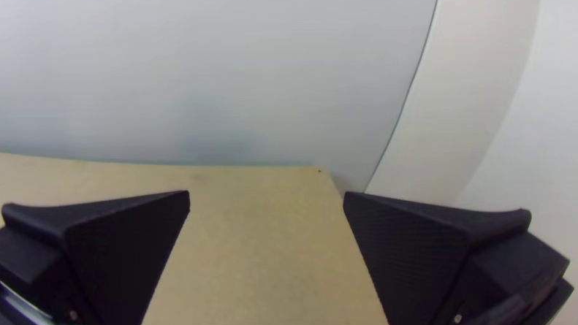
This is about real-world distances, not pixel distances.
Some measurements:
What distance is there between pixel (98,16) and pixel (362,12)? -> The distance is about 58.1cm.
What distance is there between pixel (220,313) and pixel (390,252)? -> The distance is about 33.9cm.
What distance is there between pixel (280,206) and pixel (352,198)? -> The distance is about 42.2cm.
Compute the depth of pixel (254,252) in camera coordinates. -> That's 41.7cm.
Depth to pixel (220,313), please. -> It's 31.6cm away.
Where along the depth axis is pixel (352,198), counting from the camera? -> Roughly 10.3cm.
